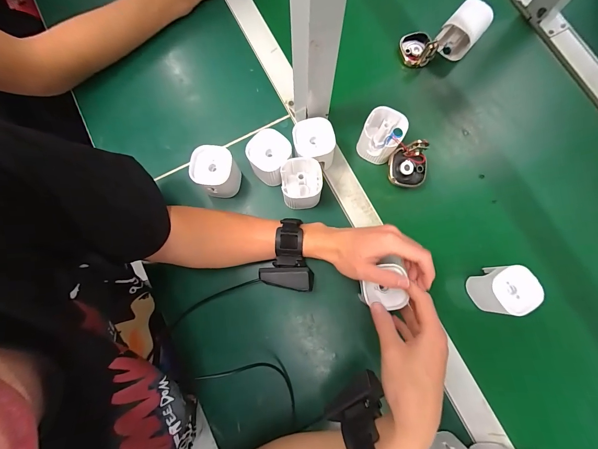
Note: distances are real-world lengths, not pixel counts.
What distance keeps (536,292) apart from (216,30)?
61.7 cm

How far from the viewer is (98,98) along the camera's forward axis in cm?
49.2

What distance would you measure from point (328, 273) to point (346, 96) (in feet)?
0.950

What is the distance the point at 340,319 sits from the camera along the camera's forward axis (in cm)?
41.9

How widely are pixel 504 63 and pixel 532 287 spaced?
391mm

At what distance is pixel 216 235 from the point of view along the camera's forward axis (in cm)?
37.6

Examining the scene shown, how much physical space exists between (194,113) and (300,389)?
46.5 cm

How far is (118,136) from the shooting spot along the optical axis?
508 millimetres

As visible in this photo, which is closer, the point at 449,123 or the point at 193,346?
the point at 193,346

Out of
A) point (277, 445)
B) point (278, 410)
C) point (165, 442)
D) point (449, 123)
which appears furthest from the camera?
point (449, 123)

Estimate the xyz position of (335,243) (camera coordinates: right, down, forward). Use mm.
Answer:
(45, 24, 371)

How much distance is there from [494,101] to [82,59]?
675 millimetres

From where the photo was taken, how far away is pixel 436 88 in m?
0.485

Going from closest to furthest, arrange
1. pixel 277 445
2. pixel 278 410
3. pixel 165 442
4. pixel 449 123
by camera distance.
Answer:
pixel 165 442, pixel 277 445, pixel 278 410, pixel 449 123

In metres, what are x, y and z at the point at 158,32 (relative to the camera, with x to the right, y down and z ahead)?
(-0.237, -0.324, 0.500)

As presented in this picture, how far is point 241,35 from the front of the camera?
509mm

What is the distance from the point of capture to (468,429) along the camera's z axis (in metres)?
0.385

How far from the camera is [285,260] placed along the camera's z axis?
1.281 feet

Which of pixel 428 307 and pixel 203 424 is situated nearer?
pixel 428 307

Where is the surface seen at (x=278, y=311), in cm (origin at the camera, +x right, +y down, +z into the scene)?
(-2.8, 12.2, 41.8)

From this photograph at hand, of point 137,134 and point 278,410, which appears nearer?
point 278,410

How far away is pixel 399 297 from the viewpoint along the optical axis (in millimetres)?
361

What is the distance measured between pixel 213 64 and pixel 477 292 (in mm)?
540
